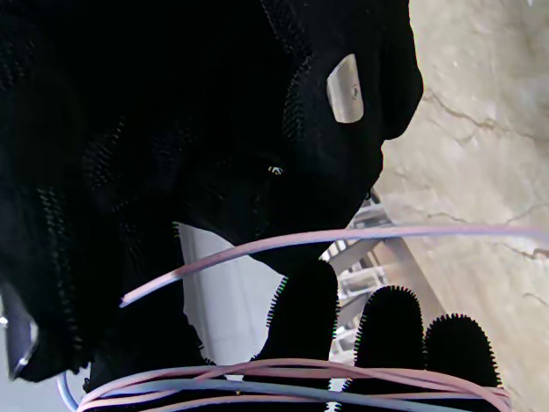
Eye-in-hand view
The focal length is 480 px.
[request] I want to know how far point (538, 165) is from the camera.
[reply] 29.0 centimetres
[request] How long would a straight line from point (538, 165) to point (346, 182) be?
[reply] 22.3 centimetres
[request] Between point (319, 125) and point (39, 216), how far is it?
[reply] 6.0 centimetres
